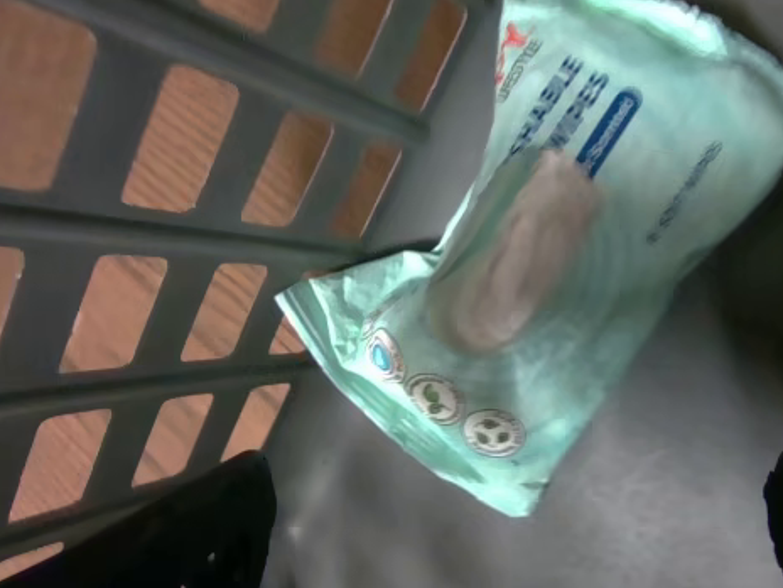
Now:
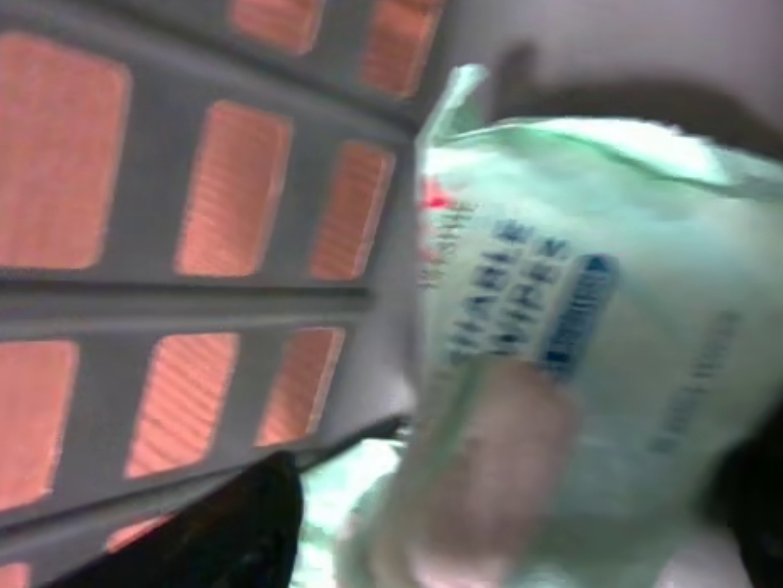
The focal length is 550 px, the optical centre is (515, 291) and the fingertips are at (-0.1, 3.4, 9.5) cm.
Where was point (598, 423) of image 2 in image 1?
[609, 214]
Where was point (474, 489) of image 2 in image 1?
[512, 255]
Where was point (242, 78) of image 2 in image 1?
out of view
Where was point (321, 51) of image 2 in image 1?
out of view
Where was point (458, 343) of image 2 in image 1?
[516, 139]
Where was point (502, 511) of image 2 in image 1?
[527, 269]
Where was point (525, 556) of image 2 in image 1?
[537, 319]
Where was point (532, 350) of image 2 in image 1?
[569, 150]
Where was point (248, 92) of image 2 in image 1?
out of view
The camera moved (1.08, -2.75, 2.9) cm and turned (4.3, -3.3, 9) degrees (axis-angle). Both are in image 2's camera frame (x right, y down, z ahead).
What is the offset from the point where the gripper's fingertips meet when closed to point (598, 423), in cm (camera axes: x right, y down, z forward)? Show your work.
Same point in image 1: (609, 214)
Lens distortion: small
Without the rotation = (609, 214) rotated by (-4.3, 3.3, -9) degrees = (631, 239)
Parallax in y = 239 − 423 = -184 px
Pixels from centre = 239 − 291 = -52 px
Depth = (focal length × move down − pixels from centre × move ahead) / parallax = (550 × (-2.75) − (-52) × 2.9) / (-184) = (-1512.5 − (-150.8)) / (-184) = -1361.7 / (-184) = 7.4 cm
Right of the camera = (x − centre x) × depth / focal length = (598 − 515) × 7.4 / 550 = 1.1 cm
Down from the camera = (y − centre y) × depth / focal length = (423 − 291) × 7.4 / 550 = 1.8 cm
From the fingertips = (right, down, depth) − fingertips = (1.1, 1.8, 7.4) − (-0.1, 3.4, 9.5) = (1.2, -1.6, -2.1) cm
Between the fingers? no
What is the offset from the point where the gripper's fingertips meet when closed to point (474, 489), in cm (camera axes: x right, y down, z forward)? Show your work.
Same point in image 1: (512, 255)
Lens distortion: small
Without the rotation = (512, 255) rotated by (-4.3, 3.3, -9) degrees = (541, 295)
Parallax in y = 295 − 489 = -194 px
Pixels from centre = 295 − 291 = 4 px
Depth = (focal length × move down − pixels from centre × move ahead) / parallax = (550 × (-2.75) − 4 × 2.9) / (-194) = (-1512.5 − 11.6) / (-194) = -1524.1 / (-194) = 7.9 cm
Right of the camera = (x − centre x) × depth / focal length = (474 − 515) × 7.9 / 550 = -0.6 cm
Down from the camera = (y − centre y) × depth / focal length = (489 − 291) × 7.9 / 550 = 2.8 cm
From the fingertips = (right, down, depth) − fingertips = (-0.6, 2.8, 7.9) − (-0.1, 3.4, 9.5) = (-0.5, -0.6, -1.6) cm
Between the fingers? maybe
